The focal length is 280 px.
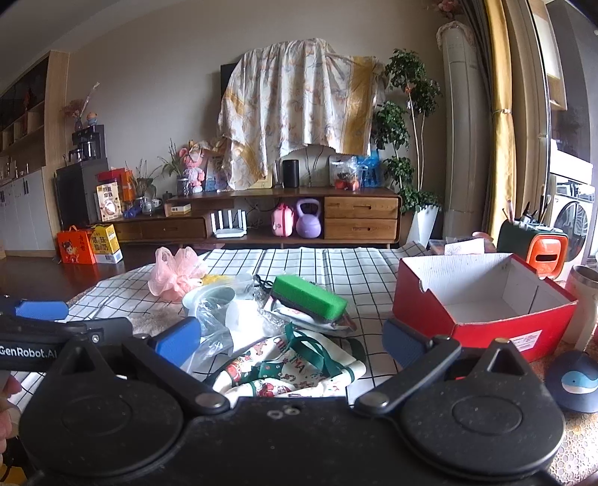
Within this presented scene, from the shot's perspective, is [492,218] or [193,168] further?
[193,168]

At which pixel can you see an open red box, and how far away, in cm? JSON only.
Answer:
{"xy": [482, 299], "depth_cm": 48.7}

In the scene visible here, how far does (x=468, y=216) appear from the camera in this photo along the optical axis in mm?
1651

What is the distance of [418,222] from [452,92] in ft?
3.240

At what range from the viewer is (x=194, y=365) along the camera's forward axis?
37.2cm

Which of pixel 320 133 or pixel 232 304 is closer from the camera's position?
pixel 232 304

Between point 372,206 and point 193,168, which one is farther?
point 193,168

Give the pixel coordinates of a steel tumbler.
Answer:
(583, 299)

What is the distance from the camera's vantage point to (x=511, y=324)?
0.863 feet

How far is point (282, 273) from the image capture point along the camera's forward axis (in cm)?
67.6

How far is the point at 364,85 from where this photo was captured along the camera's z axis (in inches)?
68.02

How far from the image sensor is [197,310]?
350 millimetres

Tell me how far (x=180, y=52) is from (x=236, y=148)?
1101 mm

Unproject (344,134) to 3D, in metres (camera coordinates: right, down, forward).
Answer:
(0.371, -0.873, 1.867)

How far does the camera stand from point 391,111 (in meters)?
1.610

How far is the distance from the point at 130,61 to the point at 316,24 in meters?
1.702

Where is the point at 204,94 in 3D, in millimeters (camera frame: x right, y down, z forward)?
(-716, -1295, 1895)

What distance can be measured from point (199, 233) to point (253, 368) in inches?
70.23

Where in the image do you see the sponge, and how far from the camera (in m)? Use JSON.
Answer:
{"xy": [308, 299], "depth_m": 0.403}

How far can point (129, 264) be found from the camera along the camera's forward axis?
199.8 cm
